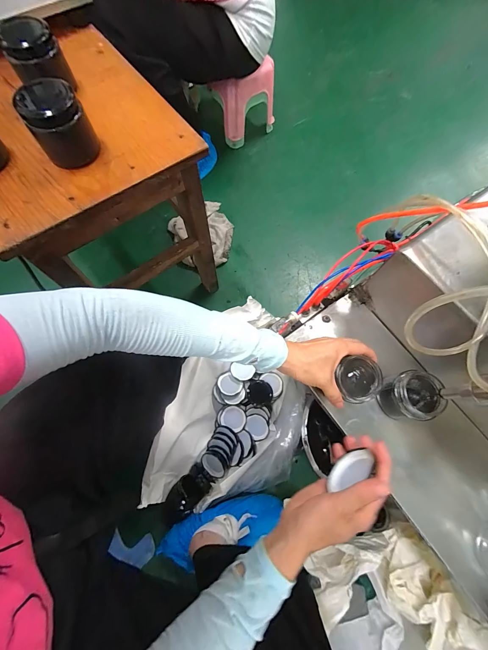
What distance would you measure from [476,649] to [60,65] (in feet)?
3.464

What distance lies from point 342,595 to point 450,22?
2.011 metres

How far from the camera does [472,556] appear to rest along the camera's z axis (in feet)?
1.229

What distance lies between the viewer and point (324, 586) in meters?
0.504

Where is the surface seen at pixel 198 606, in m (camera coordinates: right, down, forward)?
(-0.045, 0.281, 0.268)

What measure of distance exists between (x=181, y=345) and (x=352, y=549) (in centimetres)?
52.6

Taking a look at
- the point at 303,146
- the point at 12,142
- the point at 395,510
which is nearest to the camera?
the point at 12,142

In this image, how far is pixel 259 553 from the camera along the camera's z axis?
0.276 meters

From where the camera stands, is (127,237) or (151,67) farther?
(127,237)

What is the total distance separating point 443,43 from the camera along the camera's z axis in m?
1.098

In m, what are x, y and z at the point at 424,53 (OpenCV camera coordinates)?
(0.733, -1.105, 1.096)

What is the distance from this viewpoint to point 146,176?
13.73 inches

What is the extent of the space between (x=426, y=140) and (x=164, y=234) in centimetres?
97.7

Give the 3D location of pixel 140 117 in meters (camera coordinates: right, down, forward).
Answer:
(-0.148, -0.296, 0.384)

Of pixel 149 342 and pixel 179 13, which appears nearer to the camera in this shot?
pixel 149 342

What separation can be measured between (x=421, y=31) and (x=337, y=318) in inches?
59.20

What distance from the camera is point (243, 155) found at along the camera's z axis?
970 mm

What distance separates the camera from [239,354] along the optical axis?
12.46 inches

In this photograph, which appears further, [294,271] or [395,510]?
[294,271]

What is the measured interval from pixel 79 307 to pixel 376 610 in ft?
2.639

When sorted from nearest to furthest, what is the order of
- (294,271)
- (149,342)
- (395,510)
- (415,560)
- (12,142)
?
1. (149,342)
2. (12,142)
3. (415,560)
4. (395,510)
5. (294,271)

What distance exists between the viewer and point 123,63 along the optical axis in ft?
1.384

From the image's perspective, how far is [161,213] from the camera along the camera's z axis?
2.792ft
